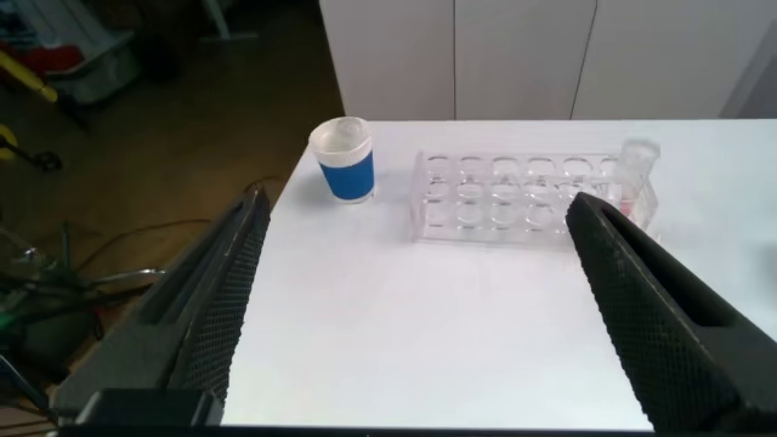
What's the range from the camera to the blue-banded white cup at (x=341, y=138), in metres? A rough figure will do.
About 0.48 metres from the camera.
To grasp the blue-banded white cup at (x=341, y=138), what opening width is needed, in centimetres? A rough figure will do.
Something like 6 centimetres.
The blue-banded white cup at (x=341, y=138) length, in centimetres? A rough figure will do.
Around 11 centimetres long.
